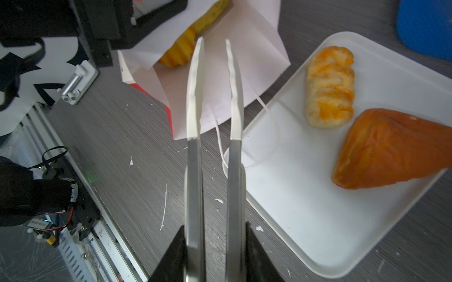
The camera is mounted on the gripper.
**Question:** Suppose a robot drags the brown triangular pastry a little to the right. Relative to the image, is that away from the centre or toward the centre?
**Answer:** away from the centre

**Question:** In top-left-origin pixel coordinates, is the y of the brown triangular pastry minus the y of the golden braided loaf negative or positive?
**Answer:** positive

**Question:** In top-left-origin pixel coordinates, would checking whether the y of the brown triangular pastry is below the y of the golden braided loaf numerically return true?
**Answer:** no

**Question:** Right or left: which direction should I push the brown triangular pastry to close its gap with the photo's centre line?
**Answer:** left

